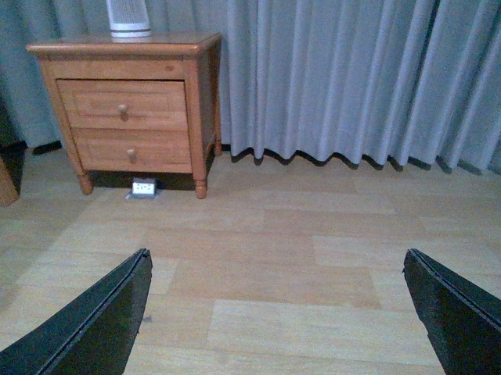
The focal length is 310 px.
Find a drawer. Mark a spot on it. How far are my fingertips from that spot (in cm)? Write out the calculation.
Where the fingertips would meet: pixel (275, 261), depth ≈ 10.0 cm
Drawer: pixel (105, 150), depth ≈ 97.4 cm
Forward = object depth - fingertip depth = 97.4 - 10.0 = 87.4 cm
Right of the fingertips ≈ -46.4 cm
Down from the fingertips ≈ -15.1 cm
Distance = sqrt(forward^2 + right^2 + down^2) = sqrt(87.4^2 + (-46.4)^2 + (-15.1)^2) = 100.1 cm
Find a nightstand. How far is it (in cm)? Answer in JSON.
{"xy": [135, 101], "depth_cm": 89.0}
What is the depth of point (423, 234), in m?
0.951
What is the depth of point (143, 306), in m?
0.095
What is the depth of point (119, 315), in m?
0.080
